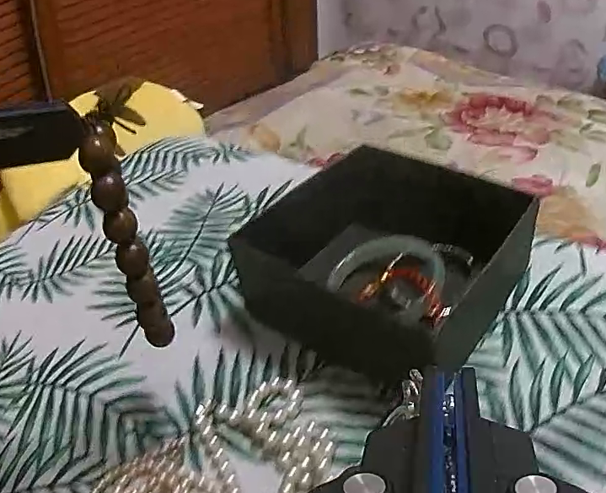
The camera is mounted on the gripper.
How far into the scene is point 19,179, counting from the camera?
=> Around 0.641 meters.
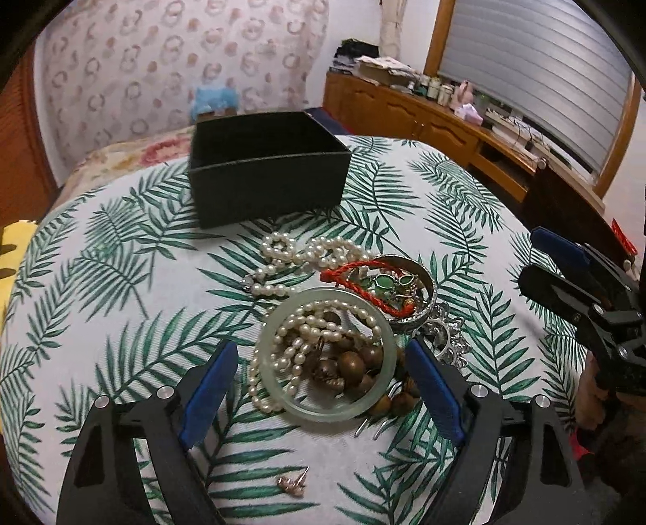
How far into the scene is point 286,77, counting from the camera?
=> Around 1.568 meters.
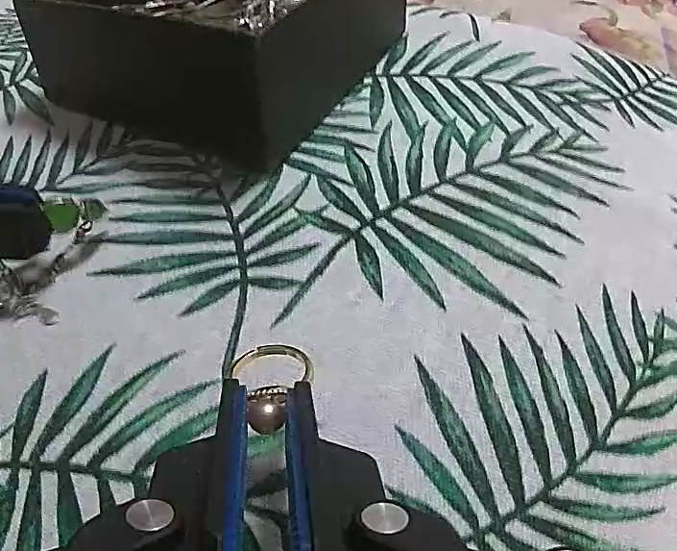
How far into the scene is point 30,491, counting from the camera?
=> Around 0.132 meters.
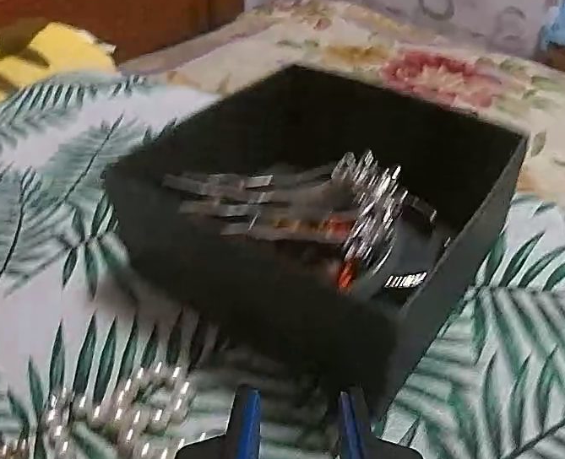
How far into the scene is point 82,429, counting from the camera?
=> Around 0.169 meters.
